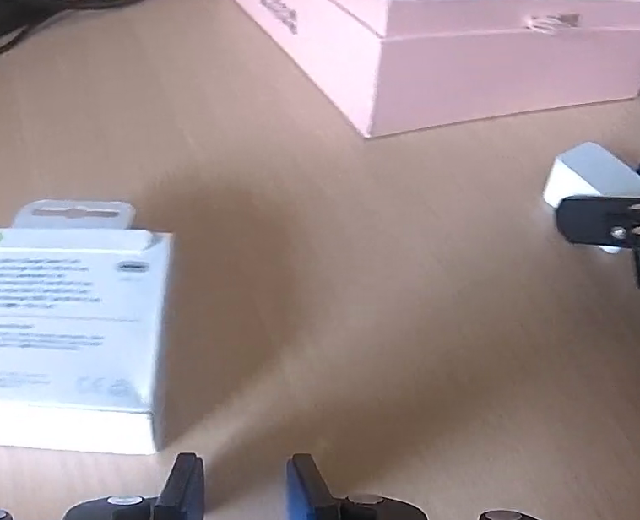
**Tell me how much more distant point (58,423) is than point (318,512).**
5.3 centimeters.

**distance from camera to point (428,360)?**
20.2 centimeters.

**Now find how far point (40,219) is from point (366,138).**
14.8 centimeters.

